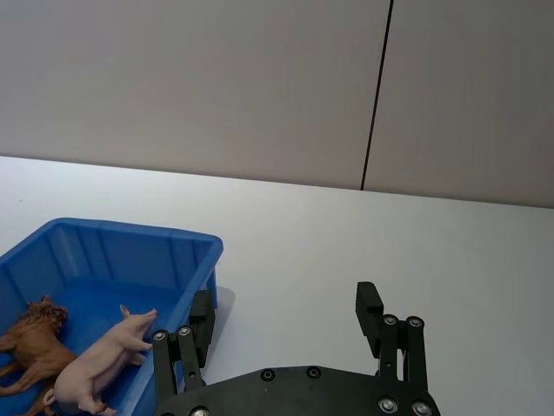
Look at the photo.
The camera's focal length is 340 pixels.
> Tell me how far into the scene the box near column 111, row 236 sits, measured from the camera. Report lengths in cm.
I'd say 33.1 cm.
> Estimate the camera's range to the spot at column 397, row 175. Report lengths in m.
It's roughly 0.531 m from the lens.
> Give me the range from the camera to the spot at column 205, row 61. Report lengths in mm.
497 mm or so.
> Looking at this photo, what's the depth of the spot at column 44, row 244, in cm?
Depth: 32.1 cm.
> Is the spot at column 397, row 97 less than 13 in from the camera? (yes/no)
No
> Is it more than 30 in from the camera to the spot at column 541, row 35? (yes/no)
No
